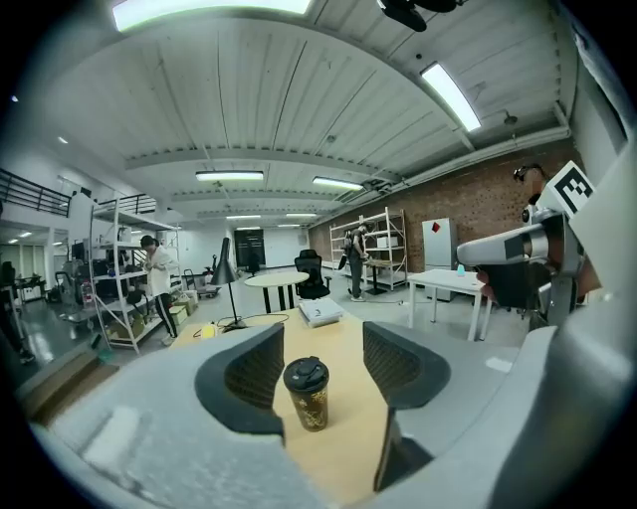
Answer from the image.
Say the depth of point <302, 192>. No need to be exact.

4.2m

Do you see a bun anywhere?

No

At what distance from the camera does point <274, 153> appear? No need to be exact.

2.1m

